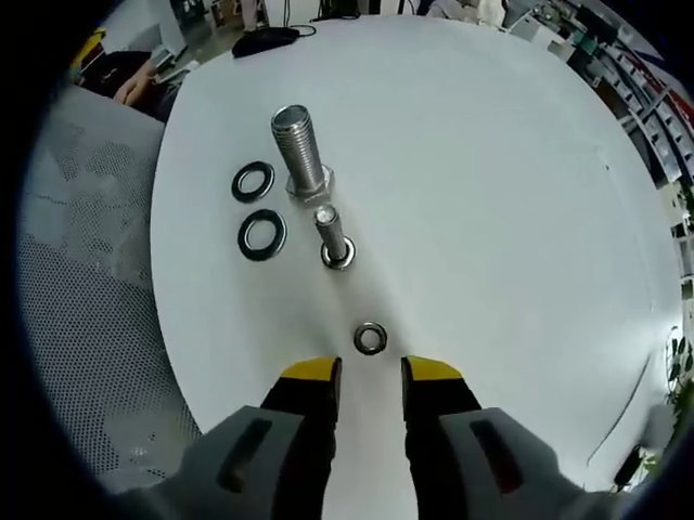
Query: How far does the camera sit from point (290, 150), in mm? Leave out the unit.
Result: 99
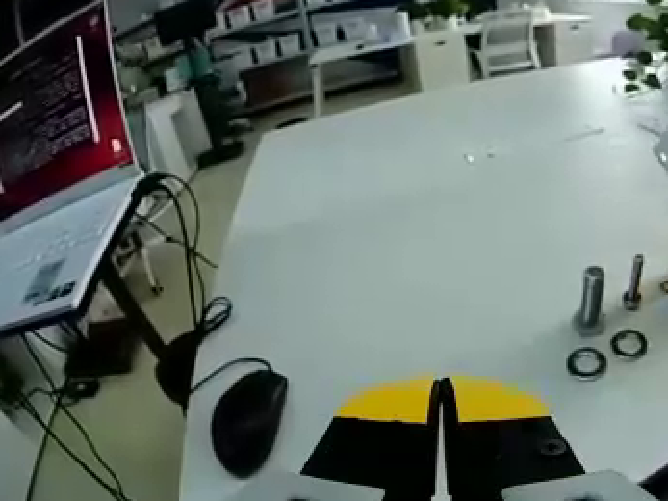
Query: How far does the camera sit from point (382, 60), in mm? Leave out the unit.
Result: 4574
